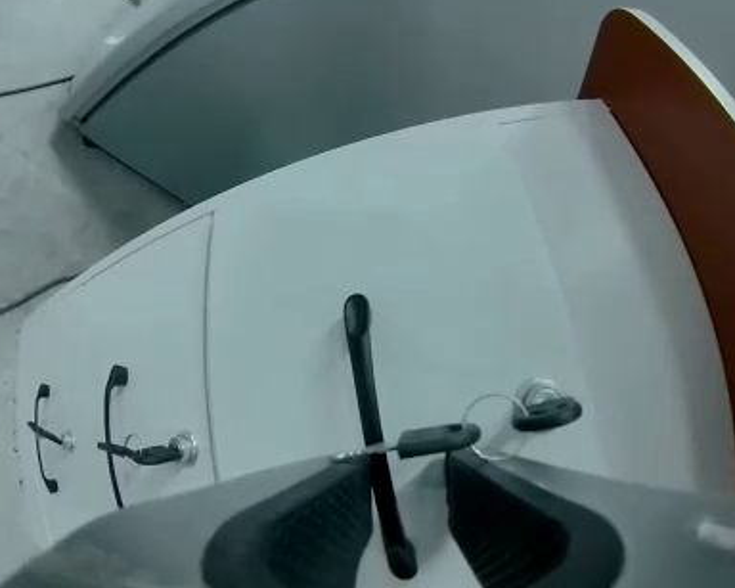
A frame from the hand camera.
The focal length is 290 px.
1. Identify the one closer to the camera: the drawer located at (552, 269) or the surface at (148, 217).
The closer one is the drawer located at (552, 269).
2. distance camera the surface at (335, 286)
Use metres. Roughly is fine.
The depth is 0.14 metres.
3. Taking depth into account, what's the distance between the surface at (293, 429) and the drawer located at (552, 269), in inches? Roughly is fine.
approx 5 inches
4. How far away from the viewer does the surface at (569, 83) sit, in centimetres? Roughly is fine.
About 42 centimetres.
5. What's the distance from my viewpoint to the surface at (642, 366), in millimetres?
88 millimetres or so.
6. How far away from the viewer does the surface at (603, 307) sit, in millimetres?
About 100 millimetres from the camera.
